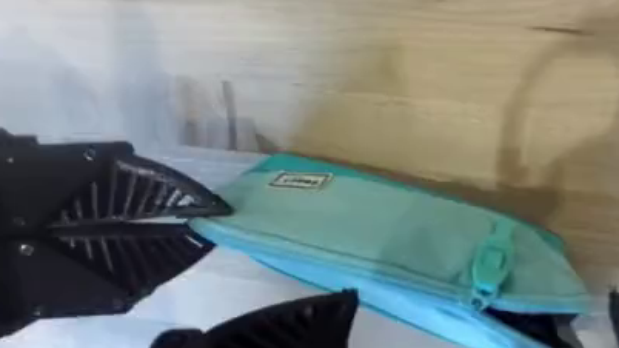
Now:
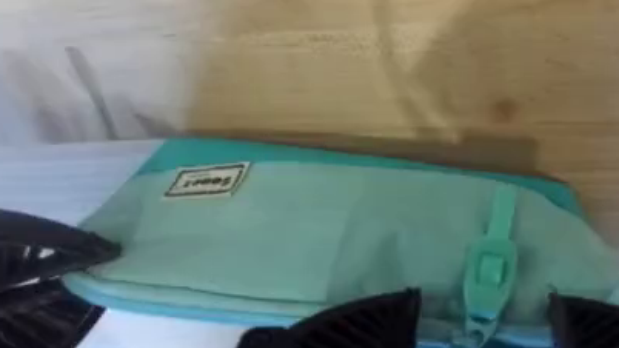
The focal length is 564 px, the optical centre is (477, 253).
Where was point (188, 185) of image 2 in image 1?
[286, 181]
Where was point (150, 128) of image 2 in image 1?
[262, 146]
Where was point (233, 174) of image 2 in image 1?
[320, 179]
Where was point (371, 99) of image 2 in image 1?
[427, 150]
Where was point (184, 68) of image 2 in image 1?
[300, 107]
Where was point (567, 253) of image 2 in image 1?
[547, 266]
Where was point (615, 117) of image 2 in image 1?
[599, 191]
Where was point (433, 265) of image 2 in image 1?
[451, 251]
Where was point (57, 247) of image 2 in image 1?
[198, 196]
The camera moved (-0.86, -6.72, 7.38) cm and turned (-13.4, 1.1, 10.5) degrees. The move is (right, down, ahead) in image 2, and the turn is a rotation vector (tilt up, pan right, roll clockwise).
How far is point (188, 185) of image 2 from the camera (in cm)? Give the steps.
Match in image 1: (286, 181)
Lens distortion: small
With the camera's turn undone = (286, 181) rotated by (13.4, -1.1, -10.5) degrees = (240, 80)
Shift in y = 80 - 185 = -105 px
Pixels from centre = 80 - 253 = -173 px
Depth = (focal length * move down - pixels from centre * move ahead) / shift = (564 * (-6.72) - (-173) * 7.38) / (-105) = (-3790.08 - (-1276.74)) / (-105) = -2513.34 / (-105) = 23.9 cm
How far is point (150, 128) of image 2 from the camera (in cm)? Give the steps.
Match in image 1: (262, 146)
Lens distortion: small
With the camera's turn undone = (262, 146) rotated by (13.4, -1.1, -10.5) degrees = (205, 46)
Shift in y = 46 - 128 = -82 px
Pixels from centre = 46 - 253 = -207 px
Depth = (focal length * move down - pixels from centre * move ahead) / shift = (564 * (-6.72) - (-207) * 7.38) / (-82) = (-3790.08 - (-1527.66)) / (-82) = -2262.42 / (-82) = 27.6 cm
